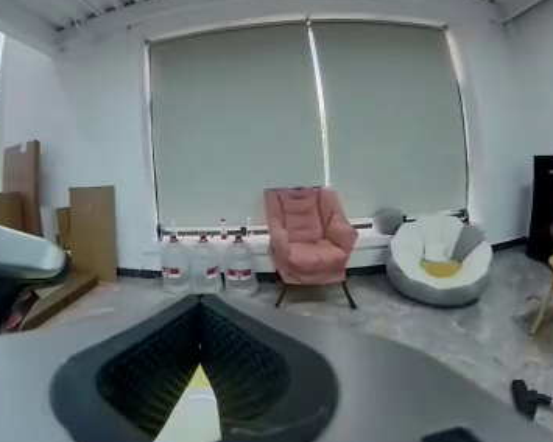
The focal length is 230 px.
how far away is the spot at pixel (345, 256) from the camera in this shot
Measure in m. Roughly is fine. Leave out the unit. 1.6
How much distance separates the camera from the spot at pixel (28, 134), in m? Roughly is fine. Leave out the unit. 1.6
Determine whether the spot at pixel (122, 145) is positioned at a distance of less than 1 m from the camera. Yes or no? No.
